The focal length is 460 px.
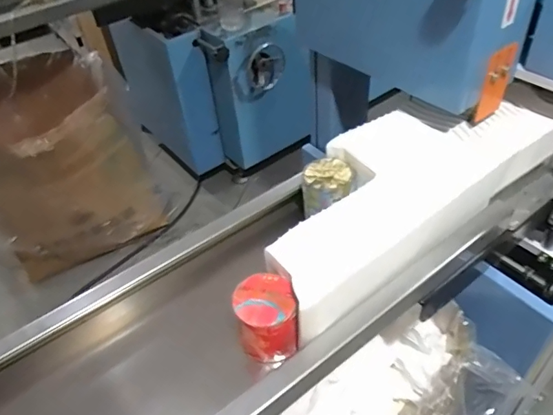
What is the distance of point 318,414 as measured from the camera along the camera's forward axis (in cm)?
84.9

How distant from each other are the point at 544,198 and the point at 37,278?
1.80 metres

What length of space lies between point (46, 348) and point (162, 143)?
1.94 meters

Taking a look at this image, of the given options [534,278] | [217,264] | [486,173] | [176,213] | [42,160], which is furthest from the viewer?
[176,213]

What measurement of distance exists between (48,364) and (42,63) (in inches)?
60.66

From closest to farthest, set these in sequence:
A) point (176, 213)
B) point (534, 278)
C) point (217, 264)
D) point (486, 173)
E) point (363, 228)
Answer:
1. point (363, 228)
2. point (486, 173)
3. point (217, 264)
4. point (534, 278)
5. point (176, 213)

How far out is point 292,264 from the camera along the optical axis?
61.1cm

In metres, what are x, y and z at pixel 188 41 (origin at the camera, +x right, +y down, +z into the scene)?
(-0.332, -0.628, 1.761)

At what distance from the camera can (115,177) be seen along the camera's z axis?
171.6 cm

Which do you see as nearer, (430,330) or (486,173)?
(486,173)

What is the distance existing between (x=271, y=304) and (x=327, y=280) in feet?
0.26

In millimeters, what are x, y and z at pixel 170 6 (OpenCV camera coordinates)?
(-405, -768, 1779)

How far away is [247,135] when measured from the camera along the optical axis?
2022 millimetres

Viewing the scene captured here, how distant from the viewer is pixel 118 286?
711 mm

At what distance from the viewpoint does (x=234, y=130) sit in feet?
6.59

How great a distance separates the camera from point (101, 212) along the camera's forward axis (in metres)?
1.69

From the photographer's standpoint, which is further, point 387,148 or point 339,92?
point 339,92

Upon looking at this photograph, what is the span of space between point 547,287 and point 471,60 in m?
0.48

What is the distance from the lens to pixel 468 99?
73.3cm

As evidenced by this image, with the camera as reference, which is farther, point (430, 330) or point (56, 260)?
point (56, 260)

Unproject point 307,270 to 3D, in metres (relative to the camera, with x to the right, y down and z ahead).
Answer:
(0.040, 0.082, 0.606)

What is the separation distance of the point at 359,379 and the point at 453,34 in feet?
2.07

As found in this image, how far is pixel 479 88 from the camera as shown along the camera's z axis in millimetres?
734
